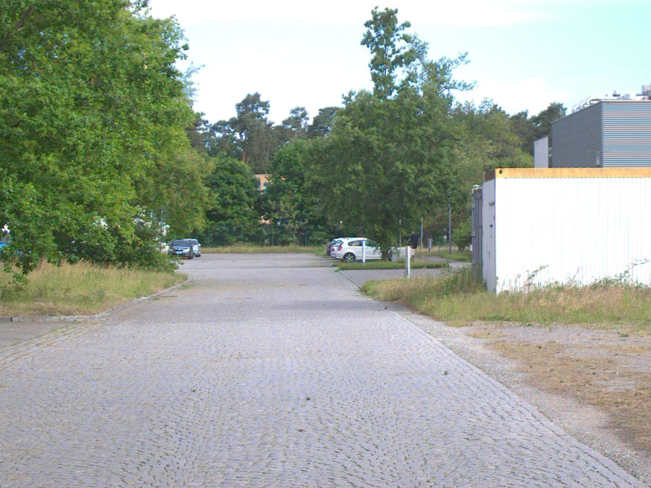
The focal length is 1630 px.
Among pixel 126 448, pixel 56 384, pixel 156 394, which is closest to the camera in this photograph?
pixel 126 448

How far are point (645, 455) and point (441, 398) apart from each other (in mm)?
3976

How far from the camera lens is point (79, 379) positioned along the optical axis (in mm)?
17478

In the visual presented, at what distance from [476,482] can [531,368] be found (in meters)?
8.65

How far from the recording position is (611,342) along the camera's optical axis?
73.6 ft

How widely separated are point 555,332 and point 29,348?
25.7ft

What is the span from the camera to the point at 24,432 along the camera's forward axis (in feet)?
42.5

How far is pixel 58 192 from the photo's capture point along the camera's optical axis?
32389 millimetres

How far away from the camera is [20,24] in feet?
116

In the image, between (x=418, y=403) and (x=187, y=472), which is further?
(x=418, y=403)

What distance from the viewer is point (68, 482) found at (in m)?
10.1

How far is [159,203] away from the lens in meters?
61.8

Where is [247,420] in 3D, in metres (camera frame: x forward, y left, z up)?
(13.47, 0.64, -1.45)

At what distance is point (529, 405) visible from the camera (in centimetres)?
1448

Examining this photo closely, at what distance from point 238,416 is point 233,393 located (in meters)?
1.95

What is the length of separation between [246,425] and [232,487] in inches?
125

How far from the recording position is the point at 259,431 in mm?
12790

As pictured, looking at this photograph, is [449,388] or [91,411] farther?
[449,388]

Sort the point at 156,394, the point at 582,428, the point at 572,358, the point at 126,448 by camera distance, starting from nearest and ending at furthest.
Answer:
the point at 126,448 < the point at 582,428 < the point at 156,394 < the point at 572,358

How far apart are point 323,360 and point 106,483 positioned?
980 centimetres

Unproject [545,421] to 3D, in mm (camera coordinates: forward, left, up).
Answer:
(13430, -1803, -1447)

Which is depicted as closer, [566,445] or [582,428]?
[566,445]

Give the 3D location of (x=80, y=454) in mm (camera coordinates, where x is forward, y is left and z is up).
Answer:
(11530, 1735, -1480)
